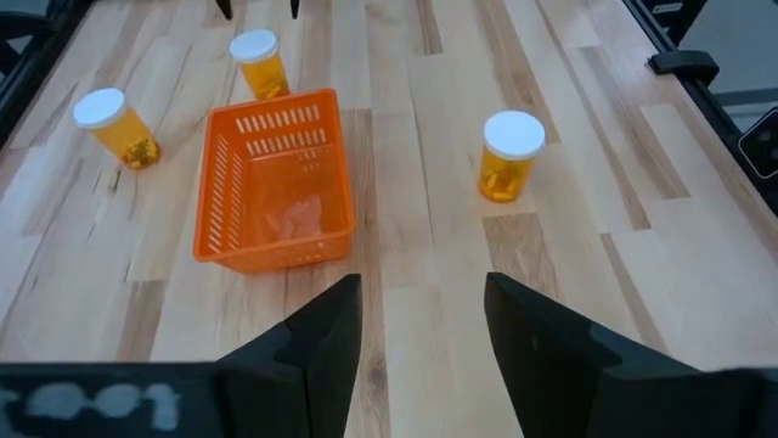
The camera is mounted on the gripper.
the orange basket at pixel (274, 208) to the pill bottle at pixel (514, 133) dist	211 mm
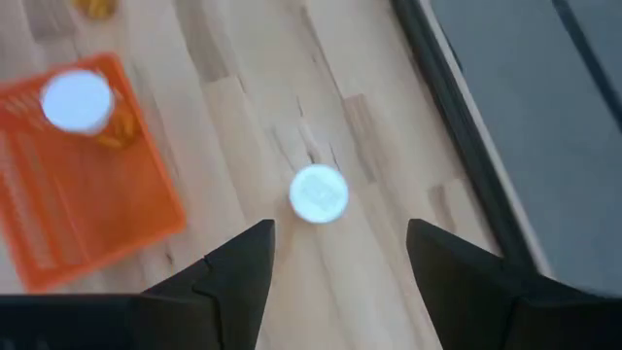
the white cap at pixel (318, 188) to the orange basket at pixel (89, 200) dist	204 mm
